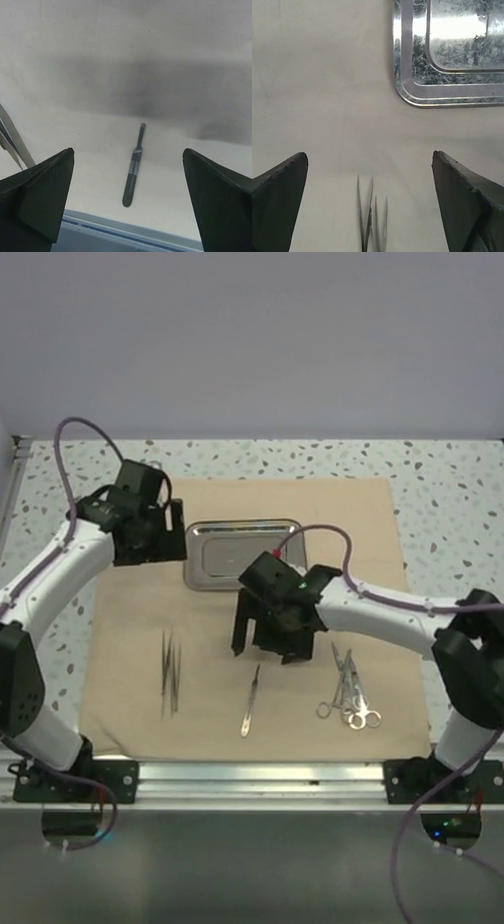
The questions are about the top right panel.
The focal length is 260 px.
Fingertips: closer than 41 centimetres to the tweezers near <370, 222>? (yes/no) yes
